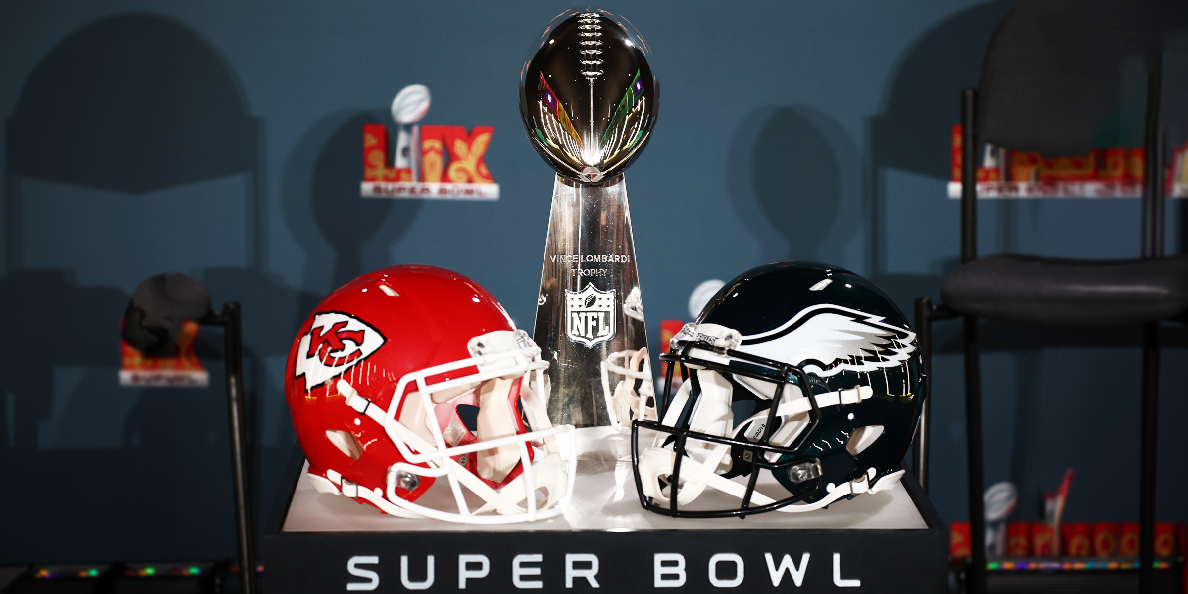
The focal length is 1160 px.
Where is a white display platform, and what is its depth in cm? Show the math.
Location: (605, 512)
Opposite edges: (286, 517), (918, 512)
Apparent size = √((918 − 286)² + (517 − 512)²) = 632 px
Real size ≈ 71.3 cm
Depth = focal length × real size / apparent size = 1160 × 71.3 / 632 = 130.9 cm
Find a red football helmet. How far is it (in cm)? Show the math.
Location: (425, 401)
Opposite edges: (307, 320), (568, 498)
Apparent size = √((568 − 307)² + (498 − 320)²) = 316 px
Real size ≈ 35.3 cm
Depth = focal length × real size / apparent size = 1160 × 35.3 / 316 = 129.6 cm
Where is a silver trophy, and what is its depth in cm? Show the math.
Location: (592, 215)
Opposite edges: (581, 447), (585, 9)
Apparent size = √((585 − 581)² + (447 − 9)²) = 438 px
Real size ≈ 56.9 cm
Depth = focal length × real size / apparent size = 1160 × 56.9 / 438 = 150.7 cm
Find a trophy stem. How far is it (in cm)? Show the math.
Location: (589, 302)
Opposite edges: (585, 425), (592, 185)
Apparent size = √((592 − 585)² + (425 − 185)²) = 240 px
Real size ≈ 31.2 cm
Depth = focal length × real size / apparent size = 1160 × 31.2 / 240 = 150.8 cm
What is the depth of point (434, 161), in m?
2.037
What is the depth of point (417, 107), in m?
2.028
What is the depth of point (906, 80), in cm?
206.7
